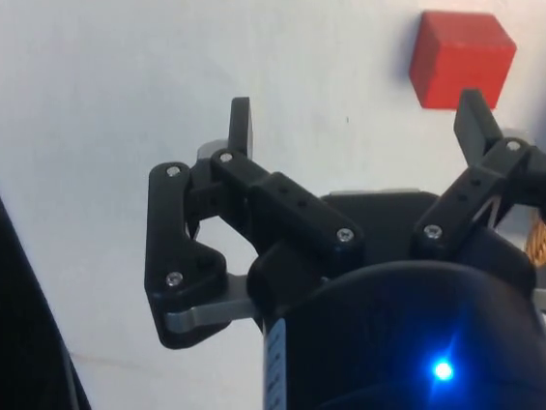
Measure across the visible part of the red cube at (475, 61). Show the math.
Real size: about 6.8 cm
Opposite edges: (412, 59), (511, 63)
Apparent size = sqrt((511 - 412)^2 + (63 - 59)^2) = 99 px
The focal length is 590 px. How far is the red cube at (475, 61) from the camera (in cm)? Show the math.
Distance = focal length * real size / apparent size = 590 * 6.8 / 99 = 40.5 cm
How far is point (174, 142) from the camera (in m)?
0.467
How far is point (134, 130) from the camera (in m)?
0.458
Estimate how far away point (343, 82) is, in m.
0.437
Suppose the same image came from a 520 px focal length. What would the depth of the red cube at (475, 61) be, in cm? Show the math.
Distance = focal length * real size / apparent size = 520 * 6.8 / 99 = 35.7 cm
